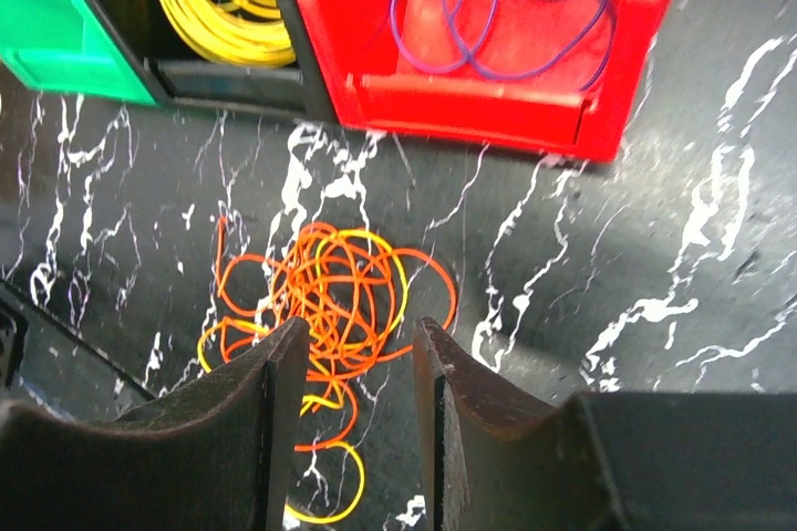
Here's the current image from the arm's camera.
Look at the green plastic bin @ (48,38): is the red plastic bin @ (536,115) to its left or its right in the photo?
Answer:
right
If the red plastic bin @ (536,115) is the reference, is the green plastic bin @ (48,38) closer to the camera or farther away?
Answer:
farther
